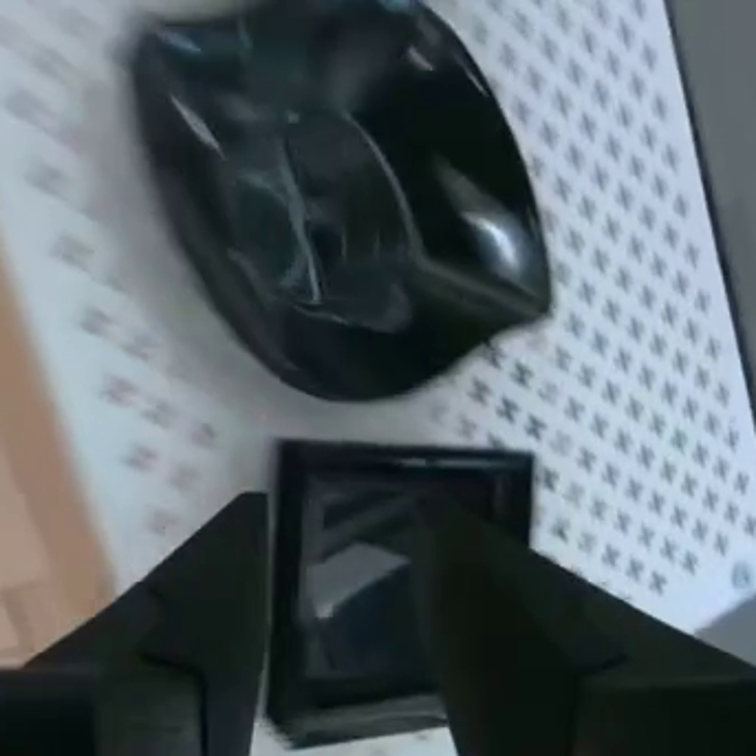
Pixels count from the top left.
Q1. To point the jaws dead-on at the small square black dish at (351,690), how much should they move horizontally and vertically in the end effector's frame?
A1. 0.7 centimeters to the right; 5.9 centimeters down

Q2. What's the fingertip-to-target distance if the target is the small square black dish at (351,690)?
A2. About 6.6 centimeters

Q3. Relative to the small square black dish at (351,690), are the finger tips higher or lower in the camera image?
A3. Higher

